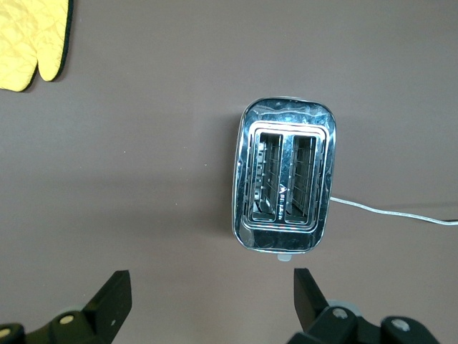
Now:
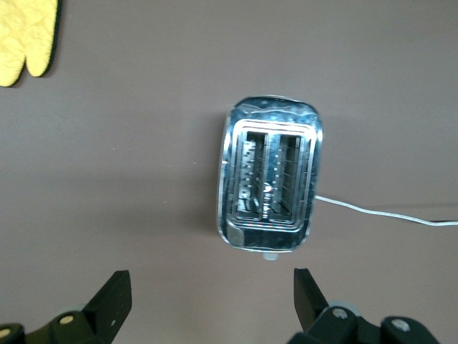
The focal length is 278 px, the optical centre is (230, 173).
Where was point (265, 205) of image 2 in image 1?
[280, 206]
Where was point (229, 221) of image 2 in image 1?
[243, 222]
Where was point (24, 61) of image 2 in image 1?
[36, 66]
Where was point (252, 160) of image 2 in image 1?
[263, 161]
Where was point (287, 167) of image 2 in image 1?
[299, 168]
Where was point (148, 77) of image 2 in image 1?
[158, 79]
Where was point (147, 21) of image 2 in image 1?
[157, 24]
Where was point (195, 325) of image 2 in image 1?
[207, 326]
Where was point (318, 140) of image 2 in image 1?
[332, 141]
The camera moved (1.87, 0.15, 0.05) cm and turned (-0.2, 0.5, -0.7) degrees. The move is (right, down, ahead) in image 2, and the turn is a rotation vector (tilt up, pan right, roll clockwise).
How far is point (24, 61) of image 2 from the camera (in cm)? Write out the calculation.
Match in image 1: (36, 66)
Lens distortion: small
With the camera's turn undone = (36, 66) rotated by (0.2, -0.5, 0.7) degrees = (33, 62)
Shift in x = 33 − 24 = 9 px, too small to triangulate
Estimated depth ≈ 57.8 cm
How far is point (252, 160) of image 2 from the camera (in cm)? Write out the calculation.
Match in image 1: (263, 161)
Lens distortion: small
With the camera's turn undone = (263, 161) rotated by (0.2, -0.5, 0.7) degrees = (261, 160)
Shift in x = 261 − 252 = 9 px, too small to triangulate
Estimated depth ≈ 54.8 cm
